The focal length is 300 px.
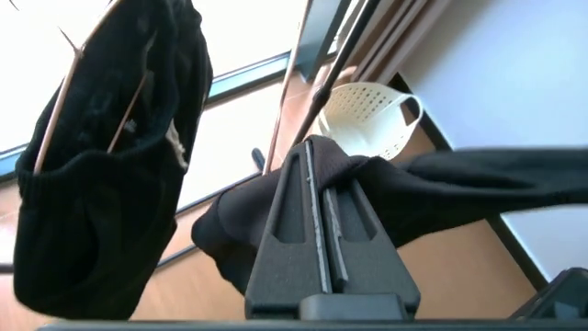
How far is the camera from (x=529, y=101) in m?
1.199

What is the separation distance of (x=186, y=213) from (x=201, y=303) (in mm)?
376

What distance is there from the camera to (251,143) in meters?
1.493

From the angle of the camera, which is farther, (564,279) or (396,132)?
(396,132)

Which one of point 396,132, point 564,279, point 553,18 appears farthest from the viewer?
point 396,132

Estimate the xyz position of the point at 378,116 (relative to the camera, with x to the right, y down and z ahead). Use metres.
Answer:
(0.429, -0.246, 1.494)

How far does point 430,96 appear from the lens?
1.611m

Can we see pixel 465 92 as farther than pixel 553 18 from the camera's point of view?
Yes

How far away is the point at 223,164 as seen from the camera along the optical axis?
1427 mm

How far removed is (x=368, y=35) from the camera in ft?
4.655

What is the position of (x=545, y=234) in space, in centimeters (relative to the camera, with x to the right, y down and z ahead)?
(117.6, 32.3, 137.8)

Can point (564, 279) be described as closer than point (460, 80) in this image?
Yes

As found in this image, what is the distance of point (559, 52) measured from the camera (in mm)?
1046

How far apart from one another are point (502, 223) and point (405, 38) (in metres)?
1.067

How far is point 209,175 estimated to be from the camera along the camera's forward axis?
1394 mm

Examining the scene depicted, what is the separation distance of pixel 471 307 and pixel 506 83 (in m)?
1.050

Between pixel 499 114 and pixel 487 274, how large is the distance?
80.6cm

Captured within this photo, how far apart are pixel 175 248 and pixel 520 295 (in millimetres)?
1699

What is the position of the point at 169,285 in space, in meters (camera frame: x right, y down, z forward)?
(-0.494, 0.484, 1.202)

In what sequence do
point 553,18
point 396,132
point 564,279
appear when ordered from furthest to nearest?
point 396,132 → point 553,18 → point 564,279

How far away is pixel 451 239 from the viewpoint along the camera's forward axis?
1531 mm

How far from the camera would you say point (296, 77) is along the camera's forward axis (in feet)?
5.543

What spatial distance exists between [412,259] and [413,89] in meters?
0.927
